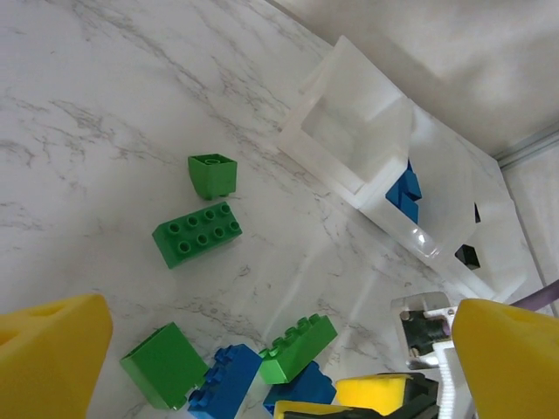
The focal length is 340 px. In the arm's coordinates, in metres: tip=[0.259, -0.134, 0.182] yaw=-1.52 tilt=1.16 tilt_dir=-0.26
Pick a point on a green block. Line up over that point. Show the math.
Green block: pixel (166, 365)
Going straight down, the gripper lands at: (140, 362)
Gap right in the image ≈ 0.015 m
Gap up in the image ≈ 0.000 m
Image right, in the arm's axes = (cos(yaw), sin(yaw)) = (cos(-1.52), sin(-1.52)) = (0.051, -0.999)
Image up, in the arm's axes = (-sin(yaw), cos(yaw)) = (0.999, 0.051)
Move = gap right × image right + gap up × image up = 0.015 × (0.051, -0.999) + 0.000 × (0.999, 0.051) = (0.001, -0.015) m
Goal = tip + move = (0.259, -0.134) + (0.001, -0.015) = (0.260, -0.149) m
Distance to move = √(0.001² + (-0.015)²) = 0.015 m
Lined up before moving (within 0.02 m)? 0.015 < 0.02, so yes
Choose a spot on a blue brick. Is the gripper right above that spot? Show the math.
Blue brick: pixel (225, 384)
Going straight down, the gripper lands at: (140, 362)
Gap right in the image ≈ 0.055 m
Gap up in the image ≈ -0.009 m
Image right, in the arm's axes = (cos(yaw), sin(yaw)) = (cos(-1.52), sin(-1.52)) = (0.051, -0.999)
Image up, in the arm's axes = (-sin(yaw), cos(yaw)) = (0.999, 0.051)
Move = gap right × image right + gap up × image up = 0.055 × (0.051, -0.999) + (-0.009) × (0.999, 0.051) = (-0.006, -0.055) m
Goal = tip + move = (0.259, -0.134) + (-0.006, -0.055) = (0.253, -0.189) m
Distance to move = √((-0.006)² + (-0.055)²) = 0.055 m
Lined up (within 0.02 m)? 0.055 ≥ 0.02, so no
